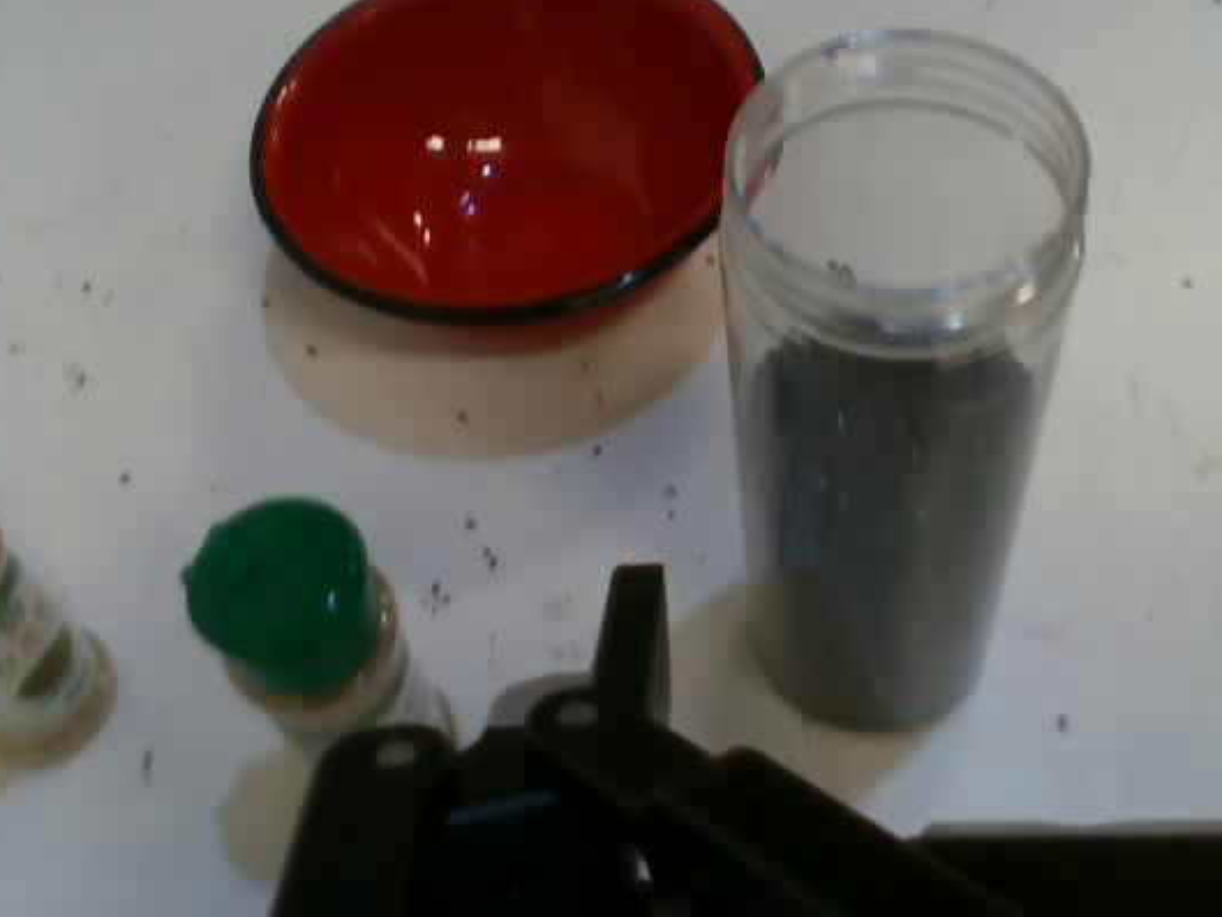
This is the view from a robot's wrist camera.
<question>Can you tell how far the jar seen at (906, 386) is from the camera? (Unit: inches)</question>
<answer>9.2 inches</answer>
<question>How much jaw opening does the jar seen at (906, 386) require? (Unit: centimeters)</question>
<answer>5.8 centimeters</answer>
